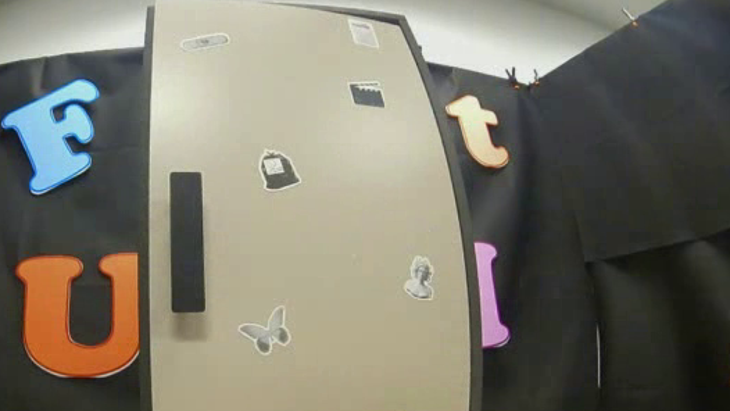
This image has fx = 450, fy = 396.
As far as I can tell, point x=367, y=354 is 43 cm from the camera.
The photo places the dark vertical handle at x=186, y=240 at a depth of 39 cm.
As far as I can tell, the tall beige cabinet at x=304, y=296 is 42 cm from the camera.
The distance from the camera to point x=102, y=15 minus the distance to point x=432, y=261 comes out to 92 cm.
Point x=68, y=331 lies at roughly 71 cm from the camera.
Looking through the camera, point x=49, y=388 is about 64 cm away.
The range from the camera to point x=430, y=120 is 58 cm.
